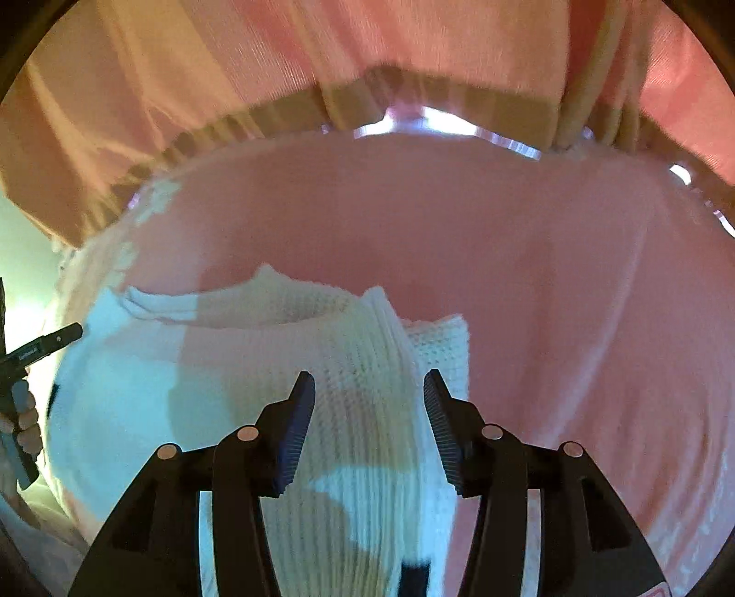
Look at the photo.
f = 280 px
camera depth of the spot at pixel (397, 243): 23.1 cm
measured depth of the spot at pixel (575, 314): 17.3 cm
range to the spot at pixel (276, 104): 27.7 cm
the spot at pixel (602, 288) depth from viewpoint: 17.5 cm
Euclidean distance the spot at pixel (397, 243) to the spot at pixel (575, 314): 15.5 cm
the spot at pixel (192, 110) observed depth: 25.3 cm
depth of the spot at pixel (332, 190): 27.3 cm
